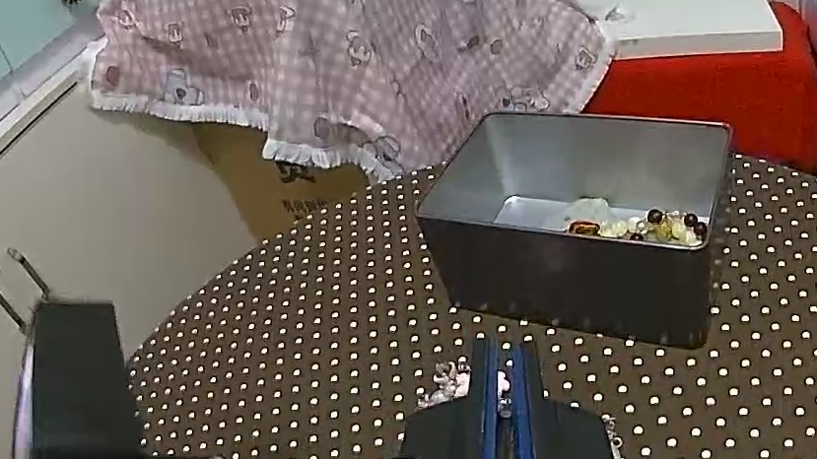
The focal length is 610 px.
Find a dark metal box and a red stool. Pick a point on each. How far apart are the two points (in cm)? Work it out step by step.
Dark metal box: at (503, 181), depth ~ 38.3 cm
Red stool: at (772, 97), depth ~ 118.8 cm
Difference across the image ~ 61.6 cm
Depth difference = 118.8 - 38.3 = 80.5 cm
Straight-line distance = sqrt(difference across the image**2 + depth difference**2) = sqrt(61.6**2 + 80.5**2) = 101.4 cm
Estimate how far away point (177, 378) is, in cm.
33.4
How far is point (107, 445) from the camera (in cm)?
10.6
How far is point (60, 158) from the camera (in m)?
0.791
